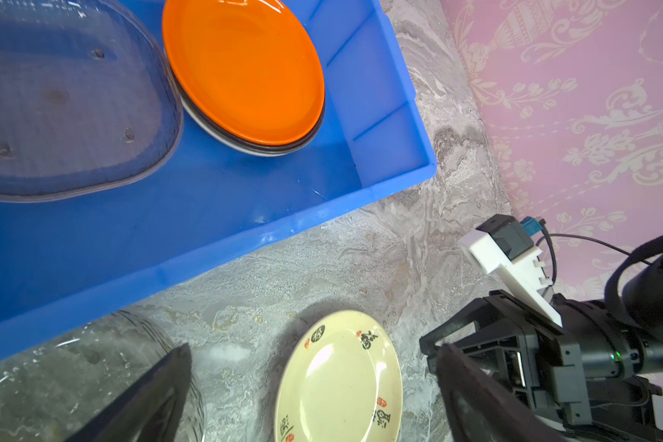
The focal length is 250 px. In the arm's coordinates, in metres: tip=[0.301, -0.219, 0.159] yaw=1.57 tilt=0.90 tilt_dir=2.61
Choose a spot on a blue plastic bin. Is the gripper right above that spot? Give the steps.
Blue plastic bin: at (406, 179)
Where the gripper would land: (220, 320)
Error right in the image ≈ 0.127 m
Error up in the image ≈ 0.111 m
Image right, in the arm's axes = (cos(yaw), sin(yaw)) = (cos(1.57), sin(1.57)) = (0.001, 1.000)
Image up, in the arm's axes = (-sin(yaw), cos(yaw)) = (-1.000, 0.001)
Move = error right × image right + error up × image up = 0.127 × (0.001, 1.000) + 0.111 × (-1.000, 0.001) = (-0.111, 0.127) m
Goal = tip + move = (0.301, -0.219) + (-0.111, 0.127) = (0.190, -0.092) m
Distance to move = √((-0.111)² + 0.127²) = 0.169 m
Lined up (within 0.02 m)? 0.169 ≥ 0.02, so no
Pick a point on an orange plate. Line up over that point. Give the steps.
Orange plate: at (244, 66)
Where the gripper would land: (220, 320)
Error right in the image ≈ -0.006 m (as if seen from straight overhead; perspective puts the point's pixel right of the landing spot)
Error up in the image ≈ 0.210 m
Image right, in the arm's axes = (cos(yaw), sin(yaw)) = (cos(1.57), sin(1.57)) = (0.001, 1.000)
Image up, in the arm's axes = (-sin(yaw), cos(yaw)) = (-1.000, 0.001)
Move = error right × image right + error up × image up = -0.006 × (0.001, 1.000) + 0.210 × (-1.000, 0.001) = (-0.210, -0.006) m
Goal = tip + move = (0.301, -0.219) + (-0.210, -0.006) = (0.091, -0.225) m
Distance to move = √((-0.210)² + (-0.006)²) = 0.210 m
Lined up before the move (within 0.02 m)? 0.210 ≥ 0.02, so no
